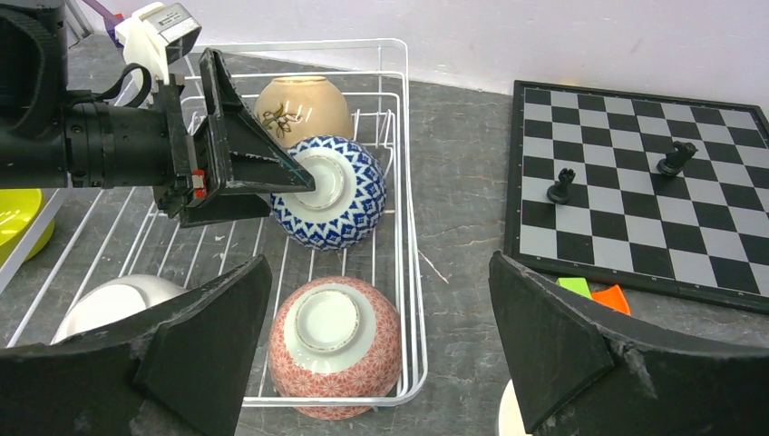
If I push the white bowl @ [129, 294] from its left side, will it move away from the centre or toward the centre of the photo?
toward the centre
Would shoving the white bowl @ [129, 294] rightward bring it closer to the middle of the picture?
yes
